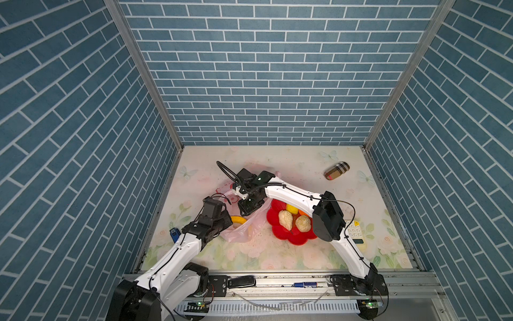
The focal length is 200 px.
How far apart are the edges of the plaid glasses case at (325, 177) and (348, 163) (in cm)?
17.2
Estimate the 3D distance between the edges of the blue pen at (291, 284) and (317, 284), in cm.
9.8
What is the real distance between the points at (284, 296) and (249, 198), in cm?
38.8
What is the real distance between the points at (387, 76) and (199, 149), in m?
1.086
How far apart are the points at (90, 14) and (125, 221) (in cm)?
72.7
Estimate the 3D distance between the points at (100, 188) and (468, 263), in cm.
125.7
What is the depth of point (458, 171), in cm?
68.2
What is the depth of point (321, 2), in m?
0.715
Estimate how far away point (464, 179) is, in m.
0.660
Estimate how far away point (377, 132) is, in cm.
117.3
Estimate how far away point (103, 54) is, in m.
0.679
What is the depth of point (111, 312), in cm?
40.1
